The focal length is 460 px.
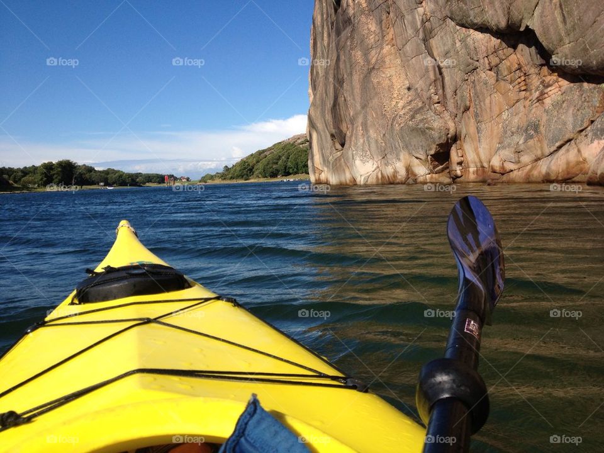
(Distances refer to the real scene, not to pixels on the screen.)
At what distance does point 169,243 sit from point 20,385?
360 inches

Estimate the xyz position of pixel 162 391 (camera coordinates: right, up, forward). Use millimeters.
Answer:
(-527, -622, 1743)

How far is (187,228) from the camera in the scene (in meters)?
14.1

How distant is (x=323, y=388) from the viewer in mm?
2244

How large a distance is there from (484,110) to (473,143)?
178 cm

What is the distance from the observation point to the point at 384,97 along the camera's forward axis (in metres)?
29.7

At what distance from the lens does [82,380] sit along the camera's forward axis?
2102 millimetres

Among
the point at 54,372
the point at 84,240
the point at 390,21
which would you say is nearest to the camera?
the point at 54,372

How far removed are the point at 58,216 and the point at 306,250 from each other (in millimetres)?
18781

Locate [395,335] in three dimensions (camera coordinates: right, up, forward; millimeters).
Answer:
(857, -1001, 4242)

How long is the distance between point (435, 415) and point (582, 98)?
19.7 metres

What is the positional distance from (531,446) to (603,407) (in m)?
0.63

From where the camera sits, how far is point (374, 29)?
30141 millimetres

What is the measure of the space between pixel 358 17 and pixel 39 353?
1282 inches

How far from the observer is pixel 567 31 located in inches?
630

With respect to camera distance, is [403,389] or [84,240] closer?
[403,389]

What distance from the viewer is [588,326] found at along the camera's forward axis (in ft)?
12.9

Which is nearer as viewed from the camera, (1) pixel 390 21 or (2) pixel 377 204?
(2) pixel 377 204

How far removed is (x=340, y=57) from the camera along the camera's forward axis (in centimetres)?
3366

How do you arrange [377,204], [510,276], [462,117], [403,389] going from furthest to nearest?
[462,117], [377,204], [510,276], [403,389]

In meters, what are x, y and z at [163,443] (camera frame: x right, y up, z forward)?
(-0.47, -0.74, 1.57)

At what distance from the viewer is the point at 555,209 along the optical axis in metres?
10.4
